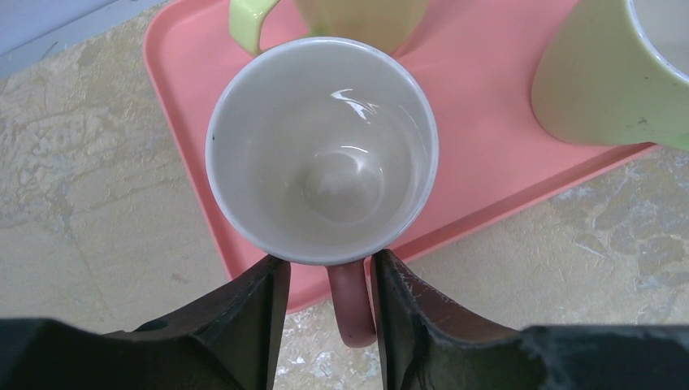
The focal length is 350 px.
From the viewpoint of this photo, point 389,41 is 19.9 cm away.
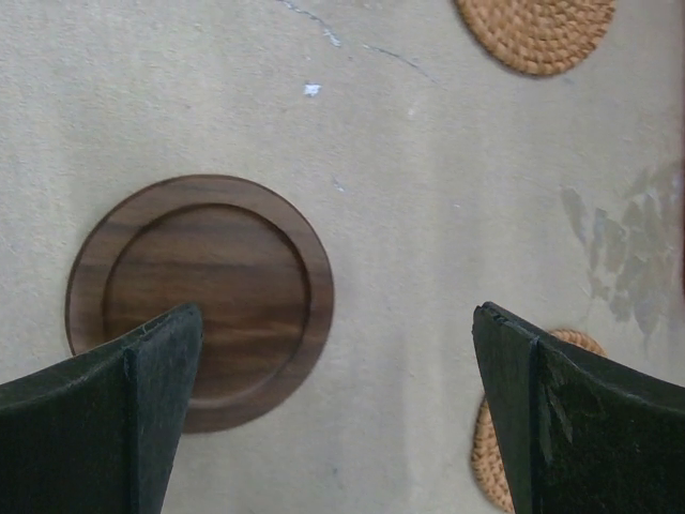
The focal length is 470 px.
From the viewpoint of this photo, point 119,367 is 9.4 cm away.
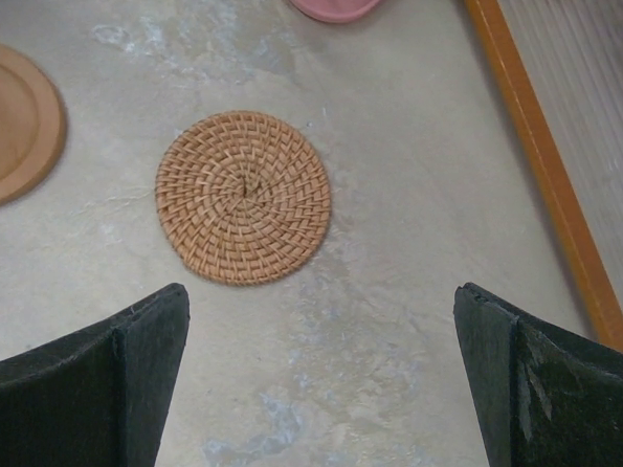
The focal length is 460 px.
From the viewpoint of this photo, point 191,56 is 27.0 cm away.
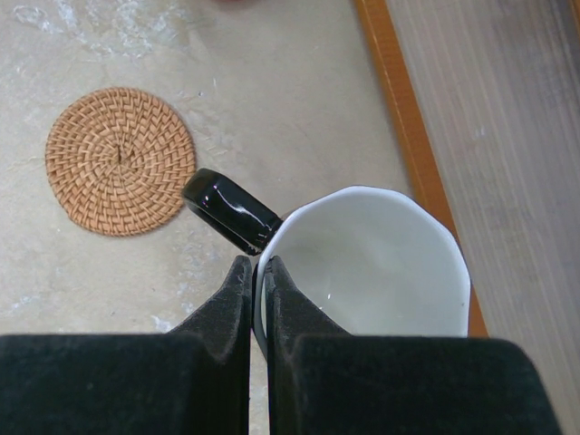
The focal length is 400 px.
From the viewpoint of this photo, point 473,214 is 31.4 cm away.
